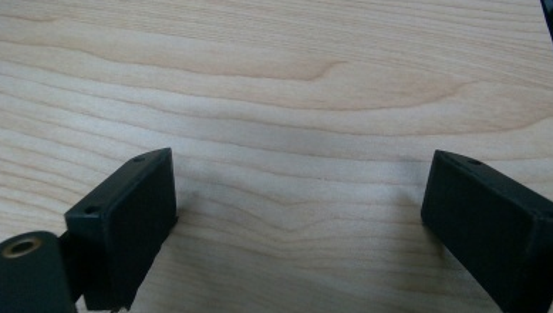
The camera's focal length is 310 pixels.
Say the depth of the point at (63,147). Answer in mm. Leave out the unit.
111
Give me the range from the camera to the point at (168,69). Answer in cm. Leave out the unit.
12.8
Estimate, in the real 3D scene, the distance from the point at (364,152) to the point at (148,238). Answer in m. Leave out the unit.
0.076
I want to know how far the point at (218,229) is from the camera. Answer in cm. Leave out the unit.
9.8
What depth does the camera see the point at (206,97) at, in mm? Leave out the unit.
122
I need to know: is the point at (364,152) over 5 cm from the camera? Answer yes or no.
yes
